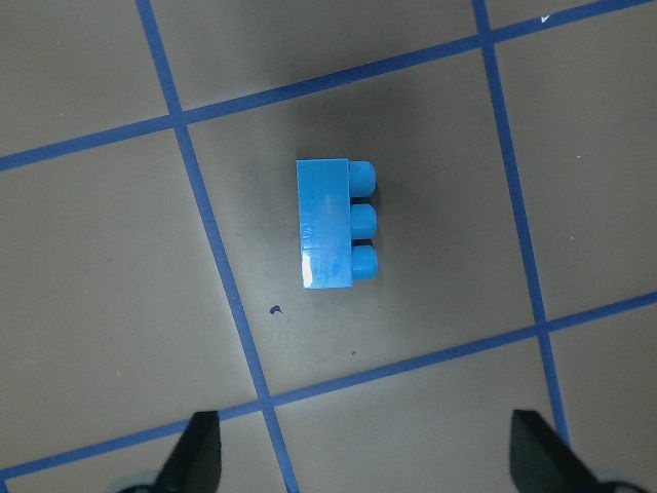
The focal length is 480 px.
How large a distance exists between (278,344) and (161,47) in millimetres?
242

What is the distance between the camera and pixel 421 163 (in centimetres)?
37.0

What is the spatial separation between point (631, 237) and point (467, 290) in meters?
0.14

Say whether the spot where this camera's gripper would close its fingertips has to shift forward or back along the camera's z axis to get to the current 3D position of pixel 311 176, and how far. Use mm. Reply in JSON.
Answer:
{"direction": "forward", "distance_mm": 176}

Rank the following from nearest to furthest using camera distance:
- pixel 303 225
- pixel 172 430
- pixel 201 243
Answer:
pixel 303 225 < pixel 201 243 < pixel 172 430

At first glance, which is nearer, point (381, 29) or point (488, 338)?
point (381, 29)

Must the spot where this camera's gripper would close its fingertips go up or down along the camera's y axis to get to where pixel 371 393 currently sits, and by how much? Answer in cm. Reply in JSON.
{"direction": "down", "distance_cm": 6.5}

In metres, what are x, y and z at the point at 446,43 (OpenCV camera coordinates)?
(0.086, -0.153, 0.356)

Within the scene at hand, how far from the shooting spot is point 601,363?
0.41 m

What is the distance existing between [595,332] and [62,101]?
0.46 m

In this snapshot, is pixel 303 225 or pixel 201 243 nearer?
pixel 303 225

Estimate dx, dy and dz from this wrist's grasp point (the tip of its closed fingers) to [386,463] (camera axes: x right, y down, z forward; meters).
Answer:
(0.035, 0.129, 0.252)

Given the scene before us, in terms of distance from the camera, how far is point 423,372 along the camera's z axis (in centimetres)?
40.0

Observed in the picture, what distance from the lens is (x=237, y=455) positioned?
1.326ft

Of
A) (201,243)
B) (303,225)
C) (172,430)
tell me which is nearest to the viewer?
(303,225)

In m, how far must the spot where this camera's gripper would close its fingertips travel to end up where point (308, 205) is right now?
0.20

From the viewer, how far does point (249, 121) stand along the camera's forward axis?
1.174 feet

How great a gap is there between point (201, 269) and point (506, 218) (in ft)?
0.81

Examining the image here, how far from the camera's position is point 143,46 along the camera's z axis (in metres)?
0.35

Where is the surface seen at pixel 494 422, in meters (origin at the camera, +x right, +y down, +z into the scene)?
(0.141, 0.150, 0.411)

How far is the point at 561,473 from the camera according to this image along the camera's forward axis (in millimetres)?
112

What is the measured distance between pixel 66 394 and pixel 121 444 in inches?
2.40

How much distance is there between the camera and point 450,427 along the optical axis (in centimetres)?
41.0

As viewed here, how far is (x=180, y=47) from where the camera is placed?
347mm

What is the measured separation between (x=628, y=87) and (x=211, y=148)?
1.068 ft

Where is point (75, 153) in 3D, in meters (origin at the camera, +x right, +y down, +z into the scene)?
(-0.191, -0.071, 0.355)

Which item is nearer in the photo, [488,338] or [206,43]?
[206,43]
